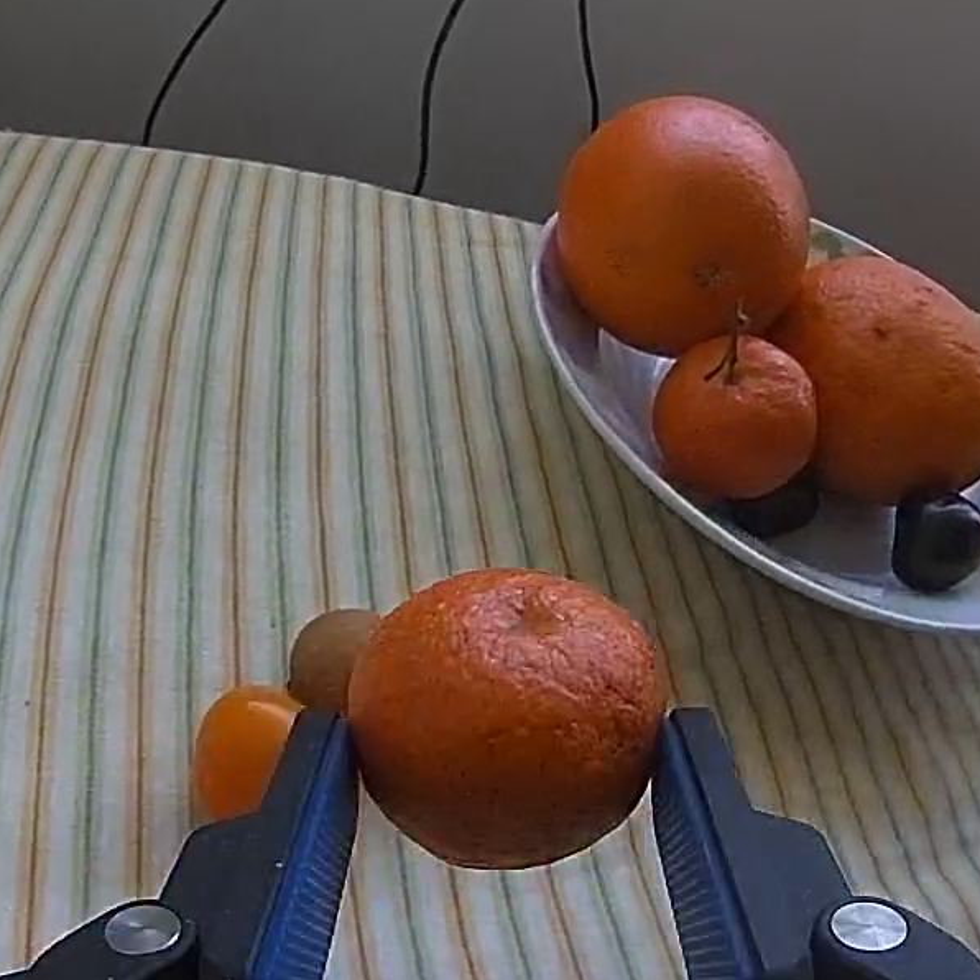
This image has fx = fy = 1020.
Between the small orange fruit at pixel (739,403) and the large orange at pixel (684,211), which one has the shorter length in reality?

The small orange fruit

which direction does the brown kiwi-like fruit at pixel (309,663) need to be dragged to reach the small orange fruit at pixel (739,403), right or left?

Right

From the small orange fruit at pixel (739,403) to the large orange at pixel (684,211): what is the 3D move in camera-relative left/right, up/down and forward/back? A rough figure will do.

1 cm to the left, 4 cm up, 0 cm forward

Toward the brown kiwi-like fruit at pixel (309,663) in the image: is the large orange at pixel (684,211) moved up or down?

Down

